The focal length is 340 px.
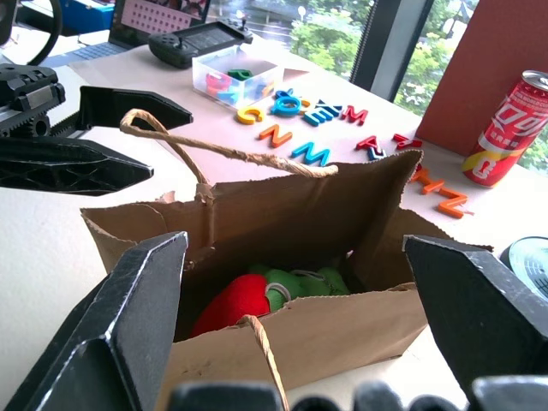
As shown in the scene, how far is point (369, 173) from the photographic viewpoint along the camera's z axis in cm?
23.2

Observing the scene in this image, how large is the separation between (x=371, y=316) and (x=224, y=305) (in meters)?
0.090

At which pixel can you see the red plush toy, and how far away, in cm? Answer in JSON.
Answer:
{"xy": [229, 301], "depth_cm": 21.6}

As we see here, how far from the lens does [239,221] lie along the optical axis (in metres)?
0.224

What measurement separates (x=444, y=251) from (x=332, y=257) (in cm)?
21.6

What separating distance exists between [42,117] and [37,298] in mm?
171

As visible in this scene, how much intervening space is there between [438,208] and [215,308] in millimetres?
326

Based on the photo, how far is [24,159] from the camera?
0.157 meters

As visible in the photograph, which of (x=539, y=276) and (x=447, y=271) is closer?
(x=447, y=271)

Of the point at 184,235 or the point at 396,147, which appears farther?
the point at 396,147

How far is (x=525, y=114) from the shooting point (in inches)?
15.92

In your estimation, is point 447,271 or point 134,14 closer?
point 447,271

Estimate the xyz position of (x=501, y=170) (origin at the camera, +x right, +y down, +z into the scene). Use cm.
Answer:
(31.4, -4.9, 45.2)

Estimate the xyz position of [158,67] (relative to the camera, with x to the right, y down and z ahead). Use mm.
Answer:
(-209, -263, 630)

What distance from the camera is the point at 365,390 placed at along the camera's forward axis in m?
0.056

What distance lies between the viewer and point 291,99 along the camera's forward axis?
1.905 ft

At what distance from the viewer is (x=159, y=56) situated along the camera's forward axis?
2.089ft

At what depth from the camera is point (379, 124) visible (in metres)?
0.580
